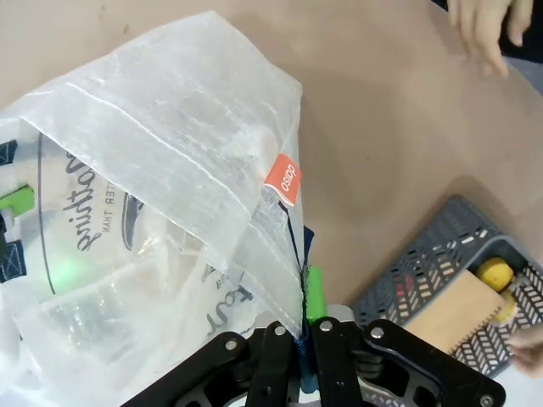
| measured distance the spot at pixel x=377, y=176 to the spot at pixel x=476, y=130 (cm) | 13.8 |
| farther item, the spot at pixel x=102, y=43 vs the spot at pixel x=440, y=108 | spot at pixel x=440, y=108 |
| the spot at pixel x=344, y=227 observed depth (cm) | 39.3 |
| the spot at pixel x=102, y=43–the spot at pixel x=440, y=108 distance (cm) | 36.7 |
